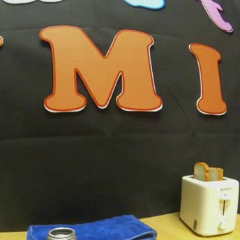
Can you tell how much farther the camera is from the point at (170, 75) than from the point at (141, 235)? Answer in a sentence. Along the optical axis, the point at (170, 75) is offset behind the point at (141, 235) by 28.2 centimeters.
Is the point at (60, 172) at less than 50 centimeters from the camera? nope
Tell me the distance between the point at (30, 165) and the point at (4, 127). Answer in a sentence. The distance from the point at (30, 165) to the point at (4, 127) is 15.7 centimeters.
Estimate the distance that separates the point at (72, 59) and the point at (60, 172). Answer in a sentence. Taking depth into account, the point at (72, 59) and the point at (60, 172) are 41.8 centimeters apart.
